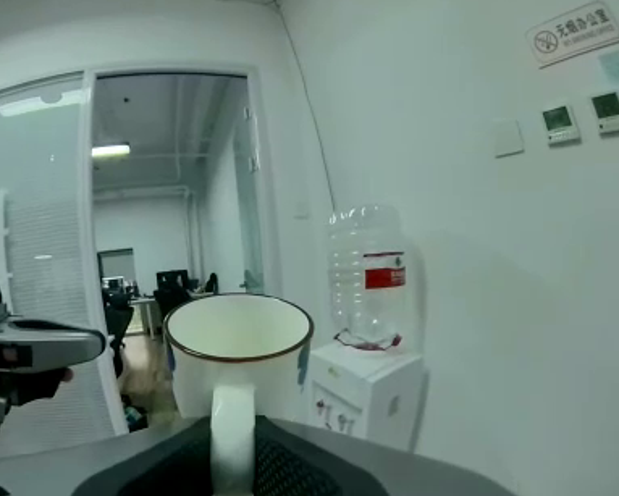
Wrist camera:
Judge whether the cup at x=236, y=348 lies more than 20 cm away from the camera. no
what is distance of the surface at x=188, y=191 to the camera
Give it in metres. Estimated at 4.549 m.
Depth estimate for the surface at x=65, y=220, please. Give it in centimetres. The camera is 79.2 cm from the surface at x=65, y=220.
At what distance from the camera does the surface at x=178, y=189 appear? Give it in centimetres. Depth: 442.2 cm.
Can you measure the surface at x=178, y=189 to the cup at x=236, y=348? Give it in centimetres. About 512.5 cm.
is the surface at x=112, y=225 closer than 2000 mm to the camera no
